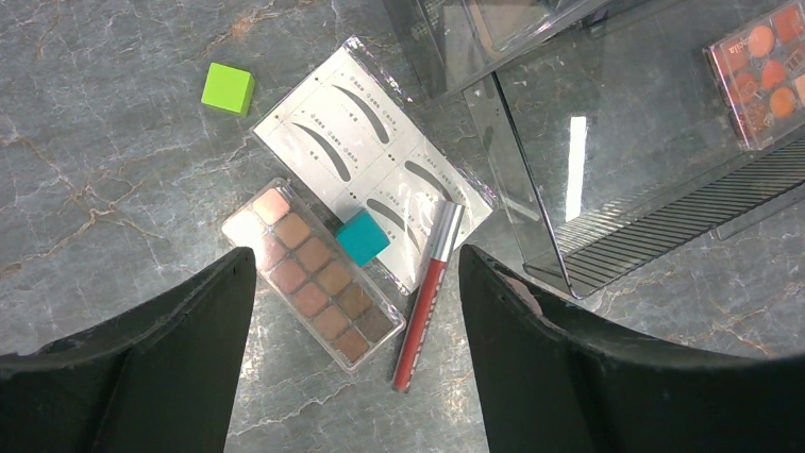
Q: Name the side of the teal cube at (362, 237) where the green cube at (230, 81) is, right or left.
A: left
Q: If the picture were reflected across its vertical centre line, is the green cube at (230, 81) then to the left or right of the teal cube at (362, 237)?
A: right
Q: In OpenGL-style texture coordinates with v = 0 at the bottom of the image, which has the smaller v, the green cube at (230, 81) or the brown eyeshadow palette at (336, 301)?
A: the brown eyeshadow palette
